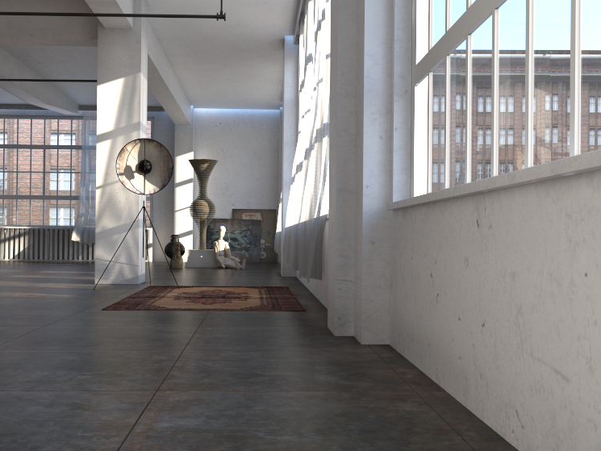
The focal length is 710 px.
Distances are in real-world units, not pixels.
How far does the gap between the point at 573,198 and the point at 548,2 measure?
2.66 feet

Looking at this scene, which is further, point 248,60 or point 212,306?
point 248,60

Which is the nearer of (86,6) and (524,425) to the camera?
(524,425)

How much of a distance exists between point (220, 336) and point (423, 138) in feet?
5.99

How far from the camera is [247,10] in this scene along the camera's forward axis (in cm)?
1049

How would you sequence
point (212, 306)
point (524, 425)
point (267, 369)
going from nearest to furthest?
1. point (524, 425)
2. point (267, 369)
3. point (212, 306)

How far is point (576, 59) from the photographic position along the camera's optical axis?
2.11 m

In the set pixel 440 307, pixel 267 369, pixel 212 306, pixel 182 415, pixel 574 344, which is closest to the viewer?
pixel 574 344

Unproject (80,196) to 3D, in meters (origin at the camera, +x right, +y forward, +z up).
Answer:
(-5.62, 18.10, 0.74)

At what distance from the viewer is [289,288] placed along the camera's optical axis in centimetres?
911

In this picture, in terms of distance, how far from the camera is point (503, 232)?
2.39 metres

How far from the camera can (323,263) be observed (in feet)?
22.8

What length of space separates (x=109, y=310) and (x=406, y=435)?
434 cm

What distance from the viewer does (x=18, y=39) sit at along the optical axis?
981 centimetres

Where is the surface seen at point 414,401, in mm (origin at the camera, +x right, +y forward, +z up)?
(458, 2877, -708)

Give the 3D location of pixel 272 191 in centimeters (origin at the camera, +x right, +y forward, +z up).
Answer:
(-74, 1868, 88)

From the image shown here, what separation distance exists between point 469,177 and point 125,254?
23.6ft

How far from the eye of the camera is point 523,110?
2545 mm

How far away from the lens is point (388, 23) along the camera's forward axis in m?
4.44

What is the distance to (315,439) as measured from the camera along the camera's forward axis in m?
2.32

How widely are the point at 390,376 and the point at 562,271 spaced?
5.27 feet

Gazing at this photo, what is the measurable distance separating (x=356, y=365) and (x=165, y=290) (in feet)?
17.3
